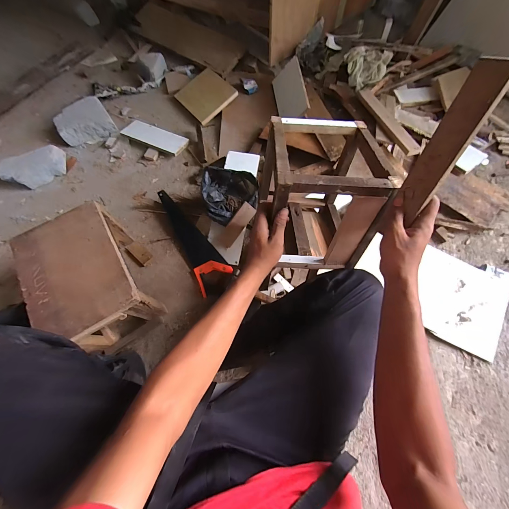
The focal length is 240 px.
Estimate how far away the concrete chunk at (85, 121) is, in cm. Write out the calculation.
Edges: (61, 138), (106, 109)
Actual span ≈ 22.1 cm
Apparent span = √((106 - 61)² + (138 - 109)²) = 54 px
Distance from the camera = focal length · actual span / apparent span = 240 · 22.1 / 54 = 98.2 cm
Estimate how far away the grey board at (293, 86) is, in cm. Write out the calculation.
Edges: (289, 60), (302, 117)
Actual span ≈ 23.5 cm
Apparent span = √((302 - 289)² + (117 - 60)²) = 58 px
Distance from the camera = focal length · actual span / apparent span = 240 · 23.5 / 58 = 97.2 cm
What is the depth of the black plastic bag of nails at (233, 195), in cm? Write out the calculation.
Edges: (225, 169), (225, 226)
Actual span ≈ 18.7 cm
Apparent span = 226 - 169 = 57 px
Distance from the camera = focal length · actual span / apparent span = 240 · 18.7 / 57 = 78.7 cm
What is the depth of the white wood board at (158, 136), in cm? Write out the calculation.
Edges: (125, 127), (184, 149)
Actual span ≈ 25.7 cm
Apparent span = √((184 - 125)² + (149 - 127)²) = 63 px
Distance from the camera = focal length · actual span / apparent span = 240 · 25.7 / 63 = 97.9 cm
